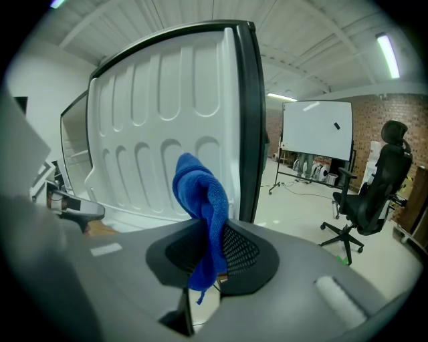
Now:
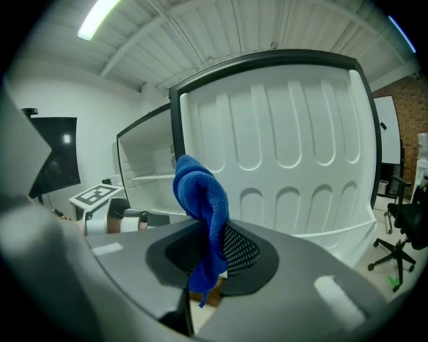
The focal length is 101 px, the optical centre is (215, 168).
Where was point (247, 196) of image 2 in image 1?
[119, 153]
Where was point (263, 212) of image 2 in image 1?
[130, 167]
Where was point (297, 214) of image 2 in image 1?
[154, 170]
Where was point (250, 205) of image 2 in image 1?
[122, 161]
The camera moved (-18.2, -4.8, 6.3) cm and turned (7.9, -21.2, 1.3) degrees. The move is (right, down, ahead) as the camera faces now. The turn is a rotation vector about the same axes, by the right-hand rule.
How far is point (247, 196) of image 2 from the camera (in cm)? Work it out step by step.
Same point in image 1: (119, 153)
Lens distortion: too large to triangulate
Depth by eye: about 16.3 cm
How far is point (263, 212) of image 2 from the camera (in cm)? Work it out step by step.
Same point in image 1: (130, 167)
Lens distortion: too large to triangulate
Depth by eye: about 15.7 cm
